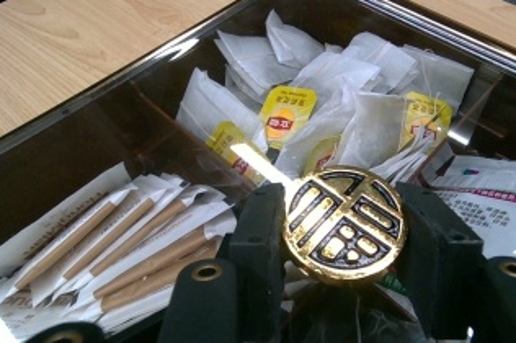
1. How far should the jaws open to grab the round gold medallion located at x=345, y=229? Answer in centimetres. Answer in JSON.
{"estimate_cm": 3.0}
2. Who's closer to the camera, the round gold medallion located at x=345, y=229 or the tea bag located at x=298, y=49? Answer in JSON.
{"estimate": "round gold medallion"}
